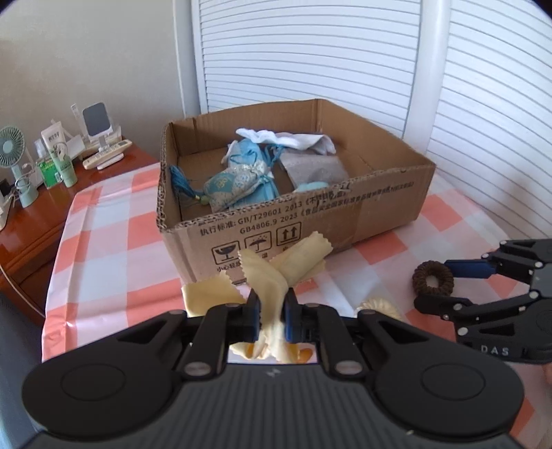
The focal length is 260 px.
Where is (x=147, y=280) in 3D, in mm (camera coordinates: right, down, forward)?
(-118, 46, 219)

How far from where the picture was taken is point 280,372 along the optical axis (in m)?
0.059

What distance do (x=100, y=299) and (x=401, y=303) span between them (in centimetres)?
27.5

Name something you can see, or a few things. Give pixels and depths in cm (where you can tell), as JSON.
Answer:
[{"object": "nightstand", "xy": [31, 221]}, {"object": "yellow cloth", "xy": [273, 273], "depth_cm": 14.1}]

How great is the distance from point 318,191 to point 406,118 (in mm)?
349

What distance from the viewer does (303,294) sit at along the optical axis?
208 millimetres

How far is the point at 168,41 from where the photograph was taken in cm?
66.1

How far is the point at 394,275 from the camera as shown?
8.59 inches

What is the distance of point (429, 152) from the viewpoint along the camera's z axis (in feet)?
1.291

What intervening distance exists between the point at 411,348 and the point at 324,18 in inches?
23.72

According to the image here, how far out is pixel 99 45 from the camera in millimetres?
499

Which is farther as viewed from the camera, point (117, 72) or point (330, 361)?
point (117, 72)

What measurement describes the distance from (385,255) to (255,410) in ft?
0.732

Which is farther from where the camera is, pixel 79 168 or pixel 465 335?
pixel 79 168

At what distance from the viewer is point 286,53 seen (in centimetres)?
52.3

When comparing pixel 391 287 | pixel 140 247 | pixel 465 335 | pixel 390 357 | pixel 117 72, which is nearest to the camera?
pixel 390 357

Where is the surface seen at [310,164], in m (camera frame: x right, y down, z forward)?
(0.041, -0.074, 0.269)

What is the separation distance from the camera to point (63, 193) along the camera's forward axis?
1.451 feet
